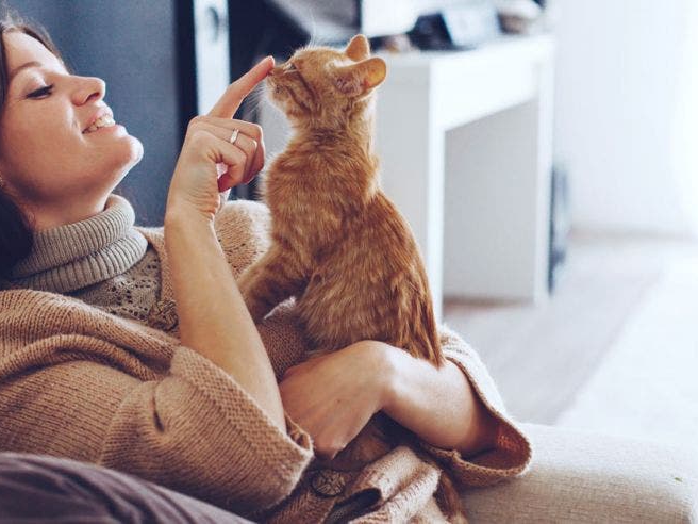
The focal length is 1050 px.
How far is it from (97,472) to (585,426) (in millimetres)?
1941

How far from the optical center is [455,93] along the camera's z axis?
2.76 metres

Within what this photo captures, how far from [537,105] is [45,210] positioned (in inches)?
96.8

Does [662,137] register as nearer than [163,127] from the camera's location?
No

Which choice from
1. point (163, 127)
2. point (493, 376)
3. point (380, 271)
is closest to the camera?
point (380, 271)

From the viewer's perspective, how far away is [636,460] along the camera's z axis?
124 centimetres

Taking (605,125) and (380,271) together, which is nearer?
(380,271)

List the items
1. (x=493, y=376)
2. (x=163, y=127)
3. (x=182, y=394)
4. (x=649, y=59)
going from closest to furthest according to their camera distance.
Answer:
(x=182, y=394), (x=163, y=127), (x=493, y=376), (x=649, y=59)

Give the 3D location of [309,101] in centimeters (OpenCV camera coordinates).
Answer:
(-5, -20, 133)

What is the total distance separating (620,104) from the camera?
463 cm

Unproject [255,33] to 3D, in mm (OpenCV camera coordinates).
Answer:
(-224, -549, 2518)

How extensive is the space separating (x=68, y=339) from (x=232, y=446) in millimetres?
238

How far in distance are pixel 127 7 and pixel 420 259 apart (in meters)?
1.18

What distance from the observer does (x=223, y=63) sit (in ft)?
7.71

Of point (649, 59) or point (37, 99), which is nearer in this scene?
point (37, 99)

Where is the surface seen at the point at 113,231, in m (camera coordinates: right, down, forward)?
(-0.30, -0.04, 1.35)

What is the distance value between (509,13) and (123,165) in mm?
2472

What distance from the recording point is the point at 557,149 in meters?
4.66

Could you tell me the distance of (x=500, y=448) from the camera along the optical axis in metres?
1.27

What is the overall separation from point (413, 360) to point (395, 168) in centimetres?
139

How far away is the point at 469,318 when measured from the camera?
3503mm

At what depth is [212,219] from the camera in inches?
47.7

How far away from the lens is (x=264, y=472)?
3.37 feet
